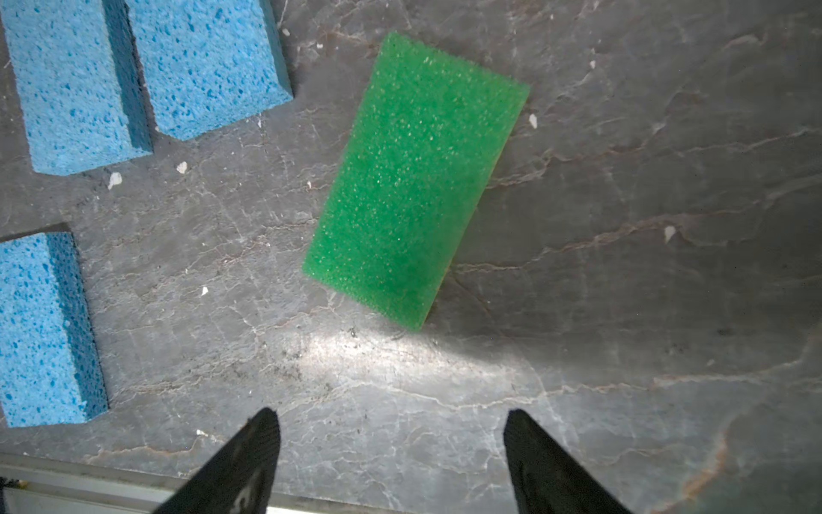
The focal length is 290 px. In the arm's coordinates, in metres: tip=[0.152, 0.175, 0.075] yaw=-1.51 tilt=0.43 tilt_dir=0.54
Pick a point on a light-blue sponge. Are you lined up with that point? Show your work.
Light-blue sponge: pixel (67, 38)
Spot straight below the gripper: (415, 342)
Offset right in the image ~ -0.199 m
Offset up in the image ~ 0.163 m
Image right, in the arm's axes = (cos(yaw), sin(yaw)) = (cos(-1.51), sin(-1.51)) = (0.061, -0.998)
Image up, in the arm's axes = (-sin(yaw), cos(yaw)) = (0.998, 0.061)
Move = offset right * image right + offset up * image up = -0.199 * (0.061, -0.998) + 0.163 * (0.998, 0.061) = (0.151, 0.209) m
Goal = tip + move = (0.152, 0.175) + (0.151, 0.209) = (0.303, 0.384) m
Length of the move = sqrt(0.151**2 + 0.209**2) = 0.258 m
Lined up (within 0.02 m)? 0.258 >= 0.02, so no
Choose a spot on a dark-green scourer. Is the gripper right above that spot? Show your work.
Dark-green scourer: pixel (438, 115)
Spot straight below the gripper: (415, 342)
Offset right in the image ~ 0.013 m
Offset up in the image ~ 0.108 m
Image right, in the arm's axes = (cos(yaw), sin(yaw)) = (cos(-1.51), sin(-1.51)) = (0.061, -0.998)
Image up, in the arm's axes = (-sin(yaw), cos(yaw)) = (0.998, 0.061)
Move = offset right * image right + offset up * image up = 0.013 * (0.061, -0.998) + 0.108 * (0.998, 0.061) = (0.109, -0.006) m
Goal = tip + move = (0.152, 0.175) + (0.109, -0.006) = (0.261, 0.169) m
Length of the move = sqrt(0.109**2 + (-0.006)**2) = 0.109 m
Lined up (within 0.02 m)? 0.109 >= 0.02, so no
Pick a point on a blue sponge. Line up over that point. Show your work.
Blue sponge: pixel (52, 391)
Spot straight below the gripper: (415, 342)
Offset right in the image ~ -0.245 m
Offset up in the image ~ -0.044 m
Image right, in the arm's axes = (cos(yaw), sin(yaw)) = (cos(-1.51), sin(-1.51)) = (0.061, -0.998)
Image up, in the arm's axes = (-sin(yaw), cos(yaw)) = (0.998, 0.061)
Move = offset right * image right + offset up * image up = -0.245 * (0.061, -0.998) + (-0.044) * (0.998, 0.061) = (-0.059, 0.242) m
Goal = tip + move = (0.152, 0.175) + (-0.059, 0.242) = (0.093, 0.417) m
Length of the move = sqrt((-0.059)**2 + 0.242**2) = 0.249 m
Already lined up (within 0.02 m)? 0.249 >= 0.02, so no
